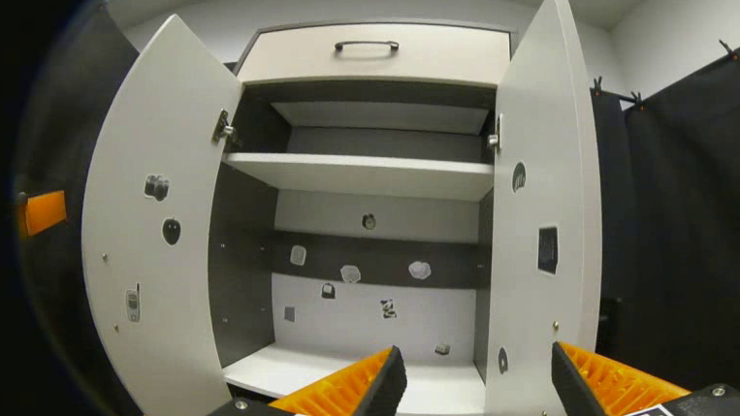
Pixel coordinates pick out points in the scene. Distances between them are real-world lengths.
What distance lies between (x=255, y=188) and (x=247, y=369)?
0.42 m

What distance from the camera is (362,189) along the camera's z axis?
65.5 cm

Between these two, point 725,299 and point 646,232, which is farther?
point 646,232

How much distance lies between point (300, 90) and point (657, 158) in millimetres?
1022

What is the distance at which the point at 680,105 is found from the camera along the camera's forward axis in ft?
1.75

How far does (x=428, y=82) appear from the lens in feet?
1.53

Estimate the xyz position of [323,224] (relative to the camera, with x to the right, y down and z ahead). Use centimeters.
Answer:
(-10.9, 4.2, 71.2)

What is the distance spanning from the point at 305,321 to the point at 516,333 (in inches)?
20.84

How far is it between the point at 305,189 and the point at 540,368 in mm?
624

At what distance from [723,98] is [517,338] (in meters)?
0.94

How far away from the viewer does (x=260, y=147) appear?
639mm

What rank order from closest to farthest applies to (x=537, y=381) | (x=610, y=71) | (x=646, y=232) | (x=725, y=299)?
(x=537, y=381) → (x=725, y=299) → (x=646, y=232) → (x=610, y=71)

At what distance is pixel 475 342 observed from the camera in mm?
592

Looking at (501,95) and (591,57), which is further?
(591,57)

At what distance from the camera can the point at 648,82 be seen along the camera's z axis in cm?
103.1

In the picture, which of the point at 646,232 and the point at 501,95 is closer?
the point at 501,95

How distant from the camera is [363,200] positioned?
27.81 inches

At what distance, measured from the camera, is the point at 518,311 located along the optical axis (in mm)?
280

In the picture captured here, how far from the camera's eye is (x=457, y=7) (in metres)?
1.43

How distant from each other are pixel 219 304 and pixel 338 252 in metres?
0.30

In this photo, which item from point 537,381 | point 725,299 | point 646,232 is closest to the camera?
point 537,381

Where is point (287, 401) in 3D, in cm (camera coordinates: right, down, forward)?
(-3.9, 8.0, 9.4)

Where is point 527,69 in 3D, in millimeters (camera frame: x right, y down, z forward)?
(168, -186, 290)
